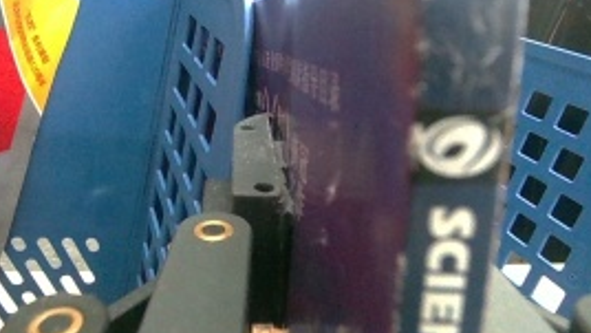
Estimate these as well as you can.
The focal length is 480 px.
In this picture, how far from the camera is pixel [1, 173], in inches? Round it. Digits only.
7
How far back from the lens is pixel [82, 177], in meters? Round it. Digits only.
0.20
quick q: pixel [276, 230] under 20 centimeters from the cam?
yes
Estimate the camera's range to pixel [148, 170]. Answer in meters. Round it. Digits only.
0.21
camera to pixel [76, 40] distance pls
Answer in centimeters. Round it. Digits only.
18
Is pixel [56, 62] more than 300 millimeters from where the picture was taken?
no
